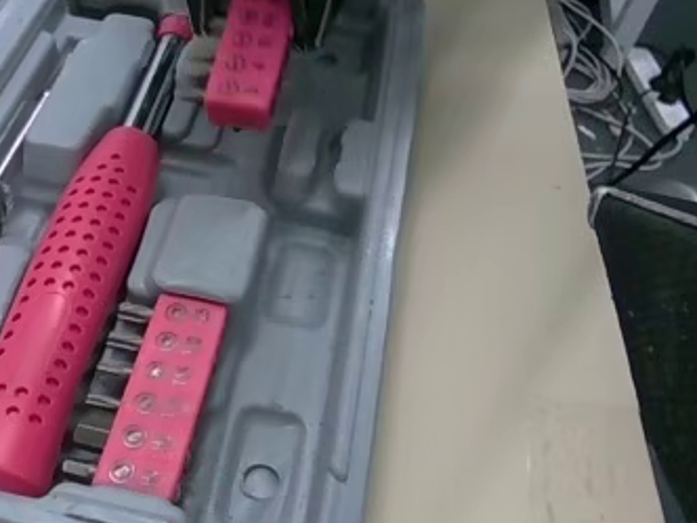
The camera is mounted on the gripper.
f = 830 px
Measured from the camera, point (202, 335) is 6.8 in away.
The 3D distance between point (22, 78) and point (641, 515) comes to 7.4 in.
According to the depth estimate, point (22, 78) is 8.5 in from the camera.
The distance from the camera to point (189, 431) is 6.3 in.
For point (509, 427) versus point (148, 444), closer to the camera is point (148, 444).
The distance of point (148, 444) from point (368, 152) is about 3.8 in.
